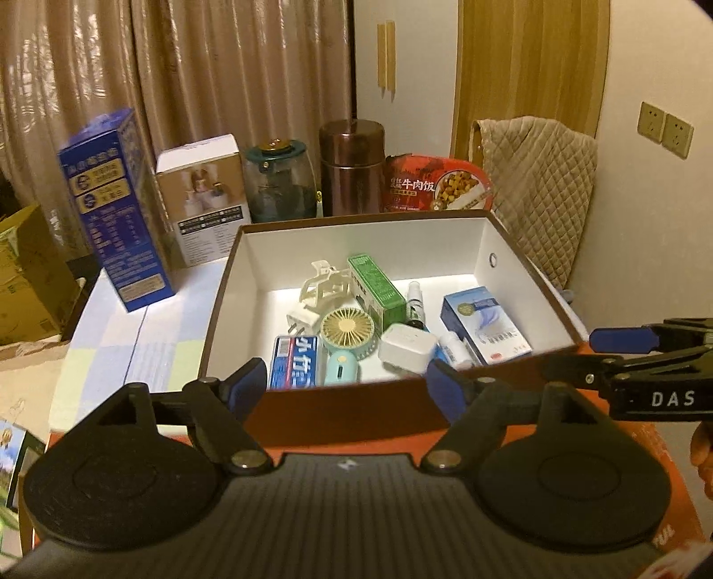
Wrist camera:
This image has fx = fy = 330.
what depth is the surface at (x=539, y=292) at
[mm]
323 millimetres.

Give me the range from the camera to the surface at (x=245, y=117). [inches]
48.2 inches.

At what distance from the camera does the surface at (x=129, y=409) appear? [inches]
3.0 inches.

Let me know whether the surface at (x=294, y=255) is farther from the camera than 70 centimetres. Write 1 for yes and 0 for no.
0

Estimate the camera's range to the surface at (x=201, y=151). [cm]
46.7 centimetres.

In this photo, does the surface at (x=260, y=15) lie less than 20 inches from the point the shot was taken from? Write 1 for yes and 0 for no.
0

